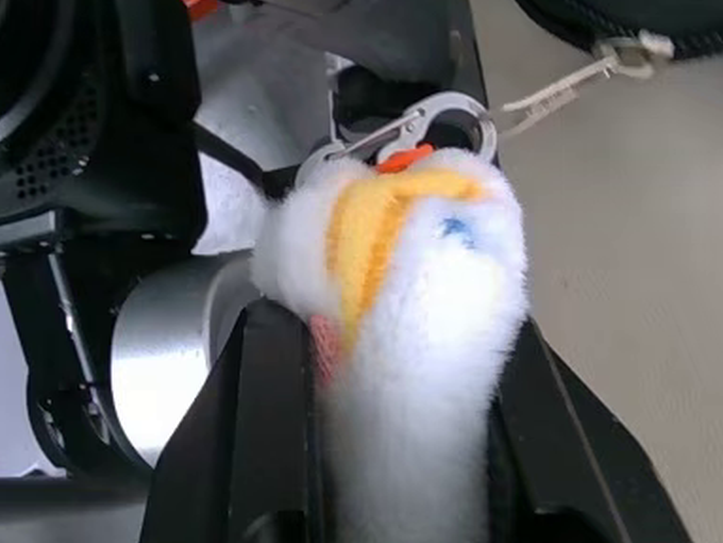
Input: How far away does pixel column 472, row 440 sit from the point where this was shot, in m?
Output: About 0.069m.
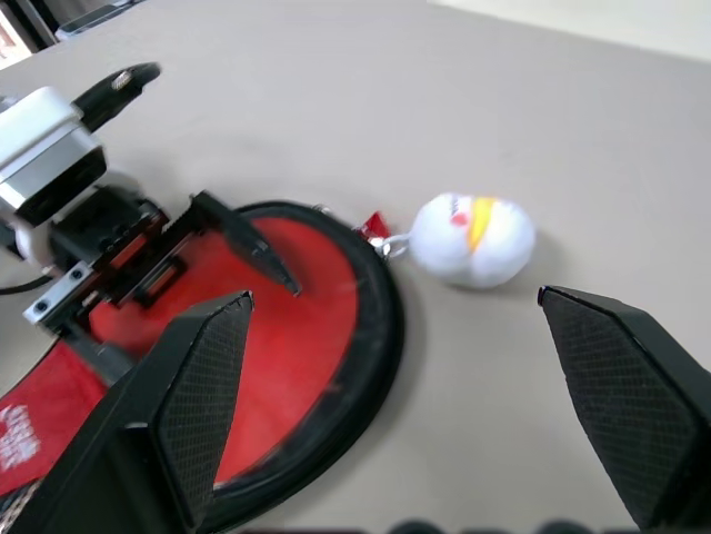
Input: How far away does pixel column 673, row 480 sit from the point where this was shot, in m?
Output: About 0.063m.
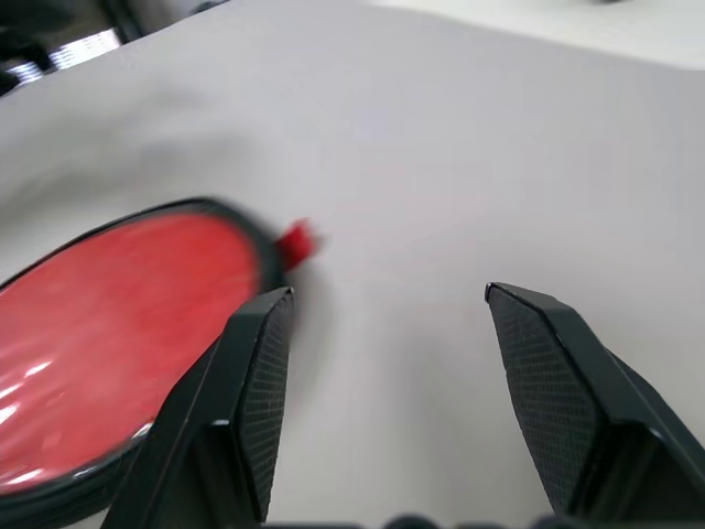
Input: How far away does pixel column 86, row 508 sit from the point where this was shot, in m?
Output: About 0.167m.
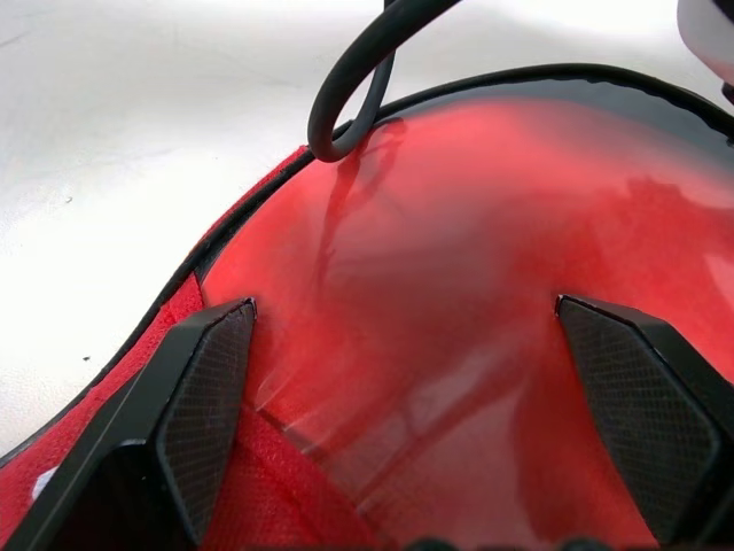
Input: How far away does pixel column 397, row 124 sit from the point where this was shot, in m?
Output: About 0.129m.
